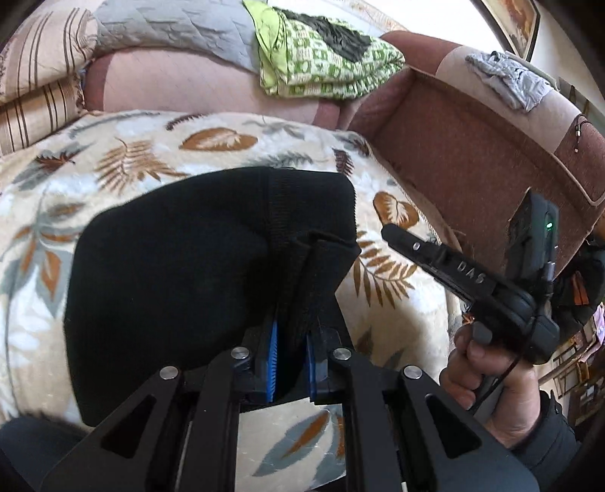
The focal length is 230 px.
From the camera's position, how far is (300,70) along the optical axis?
448 millimetres

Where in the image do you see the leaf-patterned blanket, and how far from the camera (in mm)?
[125,159], 265 mm

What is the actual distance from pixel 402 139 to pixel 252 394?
2.607 feet

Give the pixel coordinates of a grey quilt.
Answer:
(170, 30)

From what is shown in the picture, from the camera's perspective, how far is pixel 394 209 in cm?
42.2

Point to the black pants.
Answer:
(181, 257)

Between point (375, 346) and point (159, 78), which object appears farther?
point (159, 78)

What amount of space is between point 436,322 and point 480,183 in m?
0.419

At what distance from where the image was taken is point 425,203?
20.37 inches

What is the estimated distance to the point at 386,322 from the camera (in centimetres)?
22.5

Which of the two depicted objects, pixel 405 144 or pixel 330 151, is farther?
pixel 405 144

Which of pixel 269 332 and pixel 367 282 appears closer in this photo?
pixel 269 332

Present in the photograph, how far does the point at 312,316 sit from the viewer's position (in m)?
0.096

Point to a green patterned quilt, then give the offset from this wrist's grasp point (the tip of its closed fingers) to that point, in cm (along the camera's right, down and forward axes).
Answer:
(321, 64), offset (8.0, -49.5, 31.9)

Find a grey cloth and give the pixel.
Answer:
[507,76]

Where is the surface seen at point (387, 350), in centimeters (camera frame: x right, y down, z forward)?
(9.6, 10.3, 20.2)

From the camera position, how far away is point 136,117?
0.369m

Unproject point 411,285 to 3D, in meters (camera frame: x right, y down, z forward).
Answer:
(0.162, 0.052, 0.279)

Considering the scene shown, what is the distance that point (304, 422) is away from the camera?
0.143 meters

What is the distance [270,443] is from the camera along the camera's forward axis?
0.410ft

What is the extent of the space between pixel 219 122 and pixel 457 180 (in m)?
0.610
